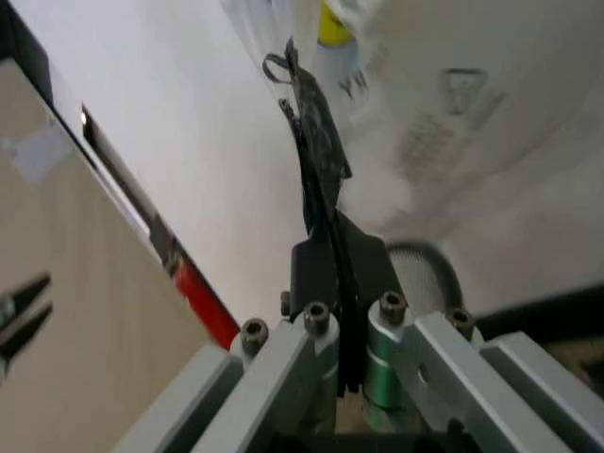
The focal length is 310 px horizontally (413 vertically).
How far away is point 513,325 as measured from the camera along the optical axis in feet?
1.369

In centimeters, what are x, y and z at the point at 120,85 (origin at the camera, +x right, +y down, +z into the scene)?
(-42.9, -25.6, 72.8)

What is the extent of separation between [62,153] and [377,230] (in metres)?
2.218

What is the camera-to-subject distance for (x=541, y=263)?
373mm

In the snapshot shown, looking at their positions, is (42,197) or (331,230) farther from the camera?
(42,197)

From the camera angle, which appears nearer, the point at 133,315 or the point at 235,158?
the point at 235,158

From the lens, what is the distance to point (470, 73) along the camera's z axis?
32.1 centimetres

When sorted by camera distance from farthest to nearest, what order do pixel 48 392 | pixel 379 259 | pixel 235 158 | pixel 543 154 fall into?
pixel 48 392, pixel 235 158, pixel 543 154, pixel 379 259

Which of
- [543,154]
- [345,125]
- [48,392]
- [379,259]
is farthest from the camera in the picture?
[48,392]

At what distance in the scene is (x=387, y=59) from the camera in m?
0.361

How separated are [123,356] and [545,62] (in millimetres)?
2269

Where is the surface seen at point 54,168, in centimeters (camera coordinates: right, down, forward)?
(-153.8, -28.0, 190.0)

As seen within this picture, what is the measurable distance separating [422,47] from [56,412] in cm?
224.9

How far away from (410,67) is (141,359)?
2.166 metres

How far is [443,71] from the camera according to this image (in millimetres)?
336

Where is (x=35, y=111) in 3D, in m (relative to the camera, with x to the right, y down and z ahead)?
(-1.652, -0.544, 1.895)

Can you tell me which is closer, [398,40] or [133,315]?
[398,40]

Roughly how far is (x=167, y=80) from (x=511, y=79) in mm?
587

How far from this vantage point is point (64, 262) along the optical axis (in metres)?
1.847

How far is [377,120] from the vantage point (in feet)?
1.324

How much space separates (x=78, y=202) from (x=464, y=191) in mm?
2248

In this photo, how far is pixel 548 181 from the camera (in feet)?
1.089

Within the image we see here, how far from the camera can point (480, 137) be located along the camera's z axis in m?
0.346
